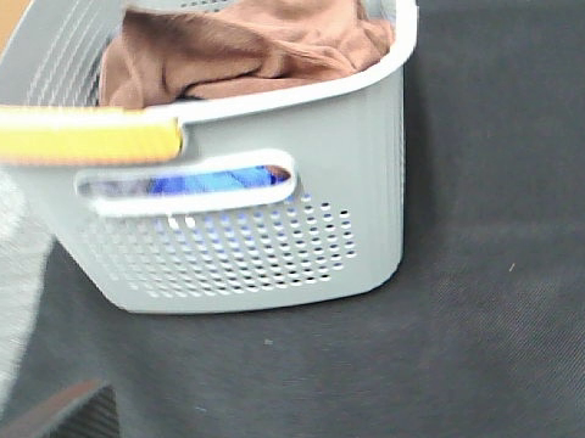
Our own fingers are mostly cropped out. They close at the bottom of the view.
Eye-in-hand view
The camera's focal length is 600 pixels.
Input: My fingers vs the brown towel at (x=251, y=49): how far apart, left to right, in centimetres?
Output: 7.8 cm left, roughly.
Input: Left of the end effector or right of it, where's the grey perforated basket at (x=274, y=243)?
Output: Left, no doubt.
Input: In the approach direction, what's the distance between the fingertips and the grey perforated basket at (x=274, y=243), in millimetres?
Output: 255 mm from the fingertips.
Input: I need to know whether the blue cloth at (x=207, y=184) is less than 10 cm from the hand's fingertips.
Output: no
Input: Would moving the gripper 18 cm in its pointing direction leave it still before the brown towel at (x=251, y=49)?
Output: yes
